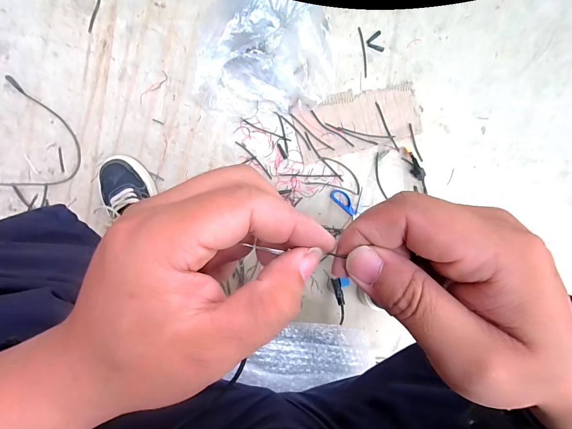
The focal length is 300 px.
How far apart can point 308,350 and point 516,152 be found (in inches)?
27.90

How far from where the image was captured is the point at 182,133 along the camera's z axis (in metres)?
0.660

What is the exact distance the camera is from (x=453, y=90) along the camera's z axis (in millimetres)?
725

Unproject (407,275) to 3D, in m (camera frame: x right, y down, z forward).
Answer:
(0.049, 0.024, 0.121)

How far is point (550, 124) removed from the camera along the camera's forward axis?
75.9cm

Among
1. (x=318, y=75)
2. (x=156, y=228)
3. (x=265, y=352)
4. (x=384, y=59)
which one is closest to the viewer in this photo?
(x=156, y=228)

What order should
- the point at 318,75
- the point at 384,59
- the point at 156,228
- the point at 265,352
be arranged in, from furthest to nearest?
the point at 384,59, the point at 318,75, the point at 265,352, the point at 156,228

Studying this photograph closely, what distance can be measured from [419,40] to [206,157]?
0.573m

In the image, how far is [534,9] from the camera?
74.8 cm

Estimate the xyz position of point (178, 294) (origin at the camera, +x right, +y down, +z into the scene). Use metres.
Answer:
(-0.037, 0.028, 0.104)

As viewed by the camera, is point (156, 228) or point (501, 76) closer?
point (156, 228)

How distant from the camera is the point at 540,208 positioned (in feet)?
2.548

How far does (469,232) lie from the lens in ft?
0.359

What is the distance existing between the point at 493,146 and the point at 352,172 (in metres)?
0.373

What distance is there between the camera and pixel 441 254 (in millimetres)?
113

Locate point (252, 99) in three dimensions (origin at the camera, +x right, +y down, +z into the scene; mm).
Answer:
(-74, -256, 668)

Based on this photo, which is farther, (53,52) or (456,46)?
(456,46)

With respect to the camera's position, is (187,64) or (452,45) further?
(452,45)

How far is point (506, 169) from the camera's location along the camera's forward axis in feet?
2.486

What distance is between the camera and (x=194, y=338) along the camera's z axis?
0.107 meters

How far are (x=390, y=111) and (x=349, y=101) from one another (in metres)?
0.101

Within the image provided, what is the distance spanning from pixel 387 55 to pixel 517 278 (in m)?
0.736

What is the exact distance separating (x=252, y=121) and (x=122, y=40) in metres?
0.318
